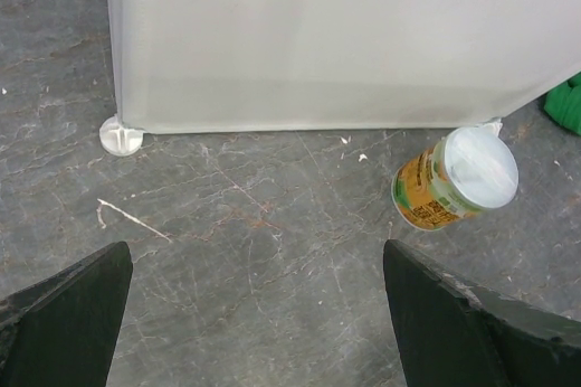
**Question:** Where would you grab the translucent pale lid, its left or right side, to pull it in toward the middle of the image?
**Answer:** left

**Question:** Does a leftward nudge carry the translucent pale lid toward the centre or away from the centre of the image?
**Answer:** toward the centre

